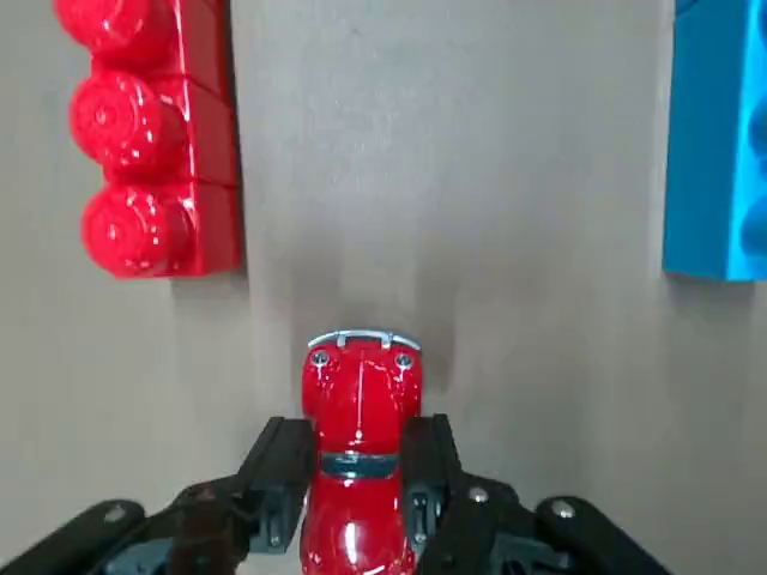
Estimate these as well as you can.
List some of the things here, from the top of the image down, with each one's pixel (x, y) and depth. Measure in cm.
- red toy block: [153, 109], 13.0 cm
- blue toy block: [716, 201], 15.0 cm

